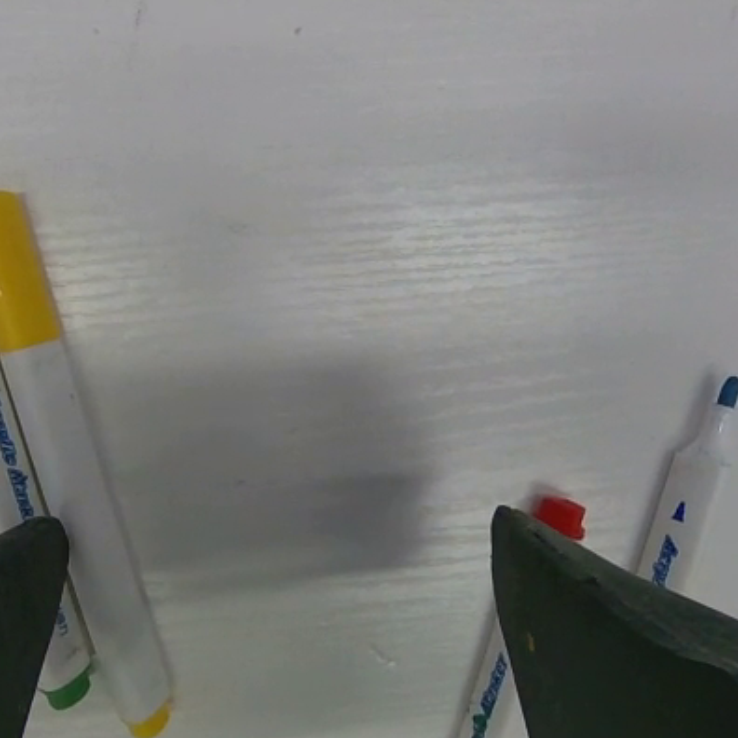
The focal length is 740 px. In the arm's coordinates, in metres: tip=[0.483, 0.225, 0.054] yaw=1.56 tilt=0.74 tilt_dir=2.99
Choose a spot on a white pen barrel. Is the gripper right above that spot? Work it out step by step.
White pen barrel: at (56, 425)
Spot straight below the gripper: (269, 509)
Gap right in the image ≈ -0.045 m
Gap up in the image ≈ 0.021 m
Image right, in the arm's axes = (cos(yaw), sin(yaw)) = (cos(1.56), sin(1.56)) = (0.011, 1.000)
Image up, in the arm's axes = (-sin(yaw), cos(yaw)) = (-1.000, 0.011)
Move = gap right * image right + gap up * image up = -0.045 * (0.011, 1.000) + 0.021 * (-1.000, 0.011) = (-0.021, -0.045) m
New position = tip + move = (0.483, 0.225) + (-0.021, -0.045) = (0.462, 0.180) m
Length of the move = sqrt((-0.021)^2 + (-0.045)^2) = 0.050 m
Lined up (within 0.02 m)? 0.050 >= 0.02, so no
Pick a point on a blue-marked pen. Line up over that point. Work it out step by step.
Blue-marked pen: at (701, 463)
Spot straight below the gripper: (269, 509)
Gap right in the image ≈ 0.103 m
Gap up in the image ≈ 0.007 m
Image right, in the arm's axes = (cos(yaw), sin(yaw)) = (cos(1.56), sin(1.56)) = (0.011, 1.000)
Image up, in the arm's axes = (-sin(yaw), cos(yaw)) = (-1.000, 0.011)
Move = gap right * image right + gap up * image up = 0.103 * (0.011, 1.000) + 0.007 * (-1.000, 0.011) = (-0.006, 0.103) m
New position = tip + move = (0.483, 0.225) + (-0.006, 0.103) = (0.477, 0.328) m
Length of the move = sqrt((-0.006)^2 + 0.103^2) = 0.103 m
Already lined up (within 0.02 m)? 0.103 >= 0.02, so no
